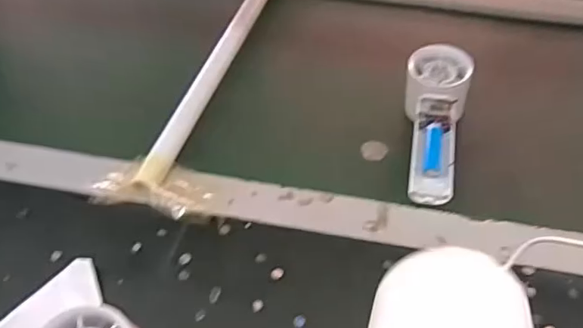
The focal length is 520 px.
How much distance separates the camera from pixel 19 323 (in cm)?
39.6

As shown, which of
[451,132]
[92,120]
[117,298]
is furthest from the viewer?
[92,120]

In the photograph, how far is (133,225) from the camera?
1.458 feet

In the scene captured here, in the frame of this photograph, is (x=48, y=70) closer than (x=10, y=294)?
No

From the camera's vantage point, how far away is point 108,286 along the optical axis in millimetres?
406

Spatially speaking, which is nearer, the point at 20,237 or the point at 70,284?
the point at 70,284

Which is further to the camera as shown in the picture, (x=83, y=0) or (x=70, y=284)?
(x=83, y=0)

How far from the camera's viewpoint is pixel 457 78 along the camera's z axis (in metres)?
0.466

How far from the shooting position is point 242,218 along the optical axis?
0.435 m

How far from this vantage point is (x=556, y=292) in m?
0.362

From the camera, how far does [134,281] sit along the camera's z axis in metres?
0.411

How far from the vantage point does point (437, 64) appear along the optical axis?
0.478 m

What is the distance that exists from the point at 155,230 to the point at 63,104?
27.5 cm

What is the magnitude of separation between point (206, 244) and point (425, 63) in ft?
0.837

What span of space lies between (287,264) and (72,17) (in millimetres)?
452

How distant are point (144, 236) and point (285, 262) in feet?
0.386

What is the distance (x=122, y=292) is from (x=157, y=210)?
7.2cm

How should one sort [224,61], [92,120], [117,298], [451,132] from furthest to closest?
1. [92,120]
2. [224,61]
3. [451,132]
4. [117,298]

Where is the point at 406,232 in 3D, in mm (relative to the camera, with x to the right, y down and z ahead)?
(93, 55, 409)

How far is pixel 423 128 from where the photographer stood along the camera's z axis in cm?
45.1

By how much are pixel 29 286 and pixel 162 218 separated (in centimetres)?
10.4

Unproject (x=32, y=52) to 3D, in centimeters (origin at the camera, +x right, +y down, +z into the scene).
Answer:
(-28.9, -12.4, 65.1)

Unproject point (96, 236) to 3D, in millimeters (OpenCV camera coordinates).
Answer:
(-153, 59, 440)
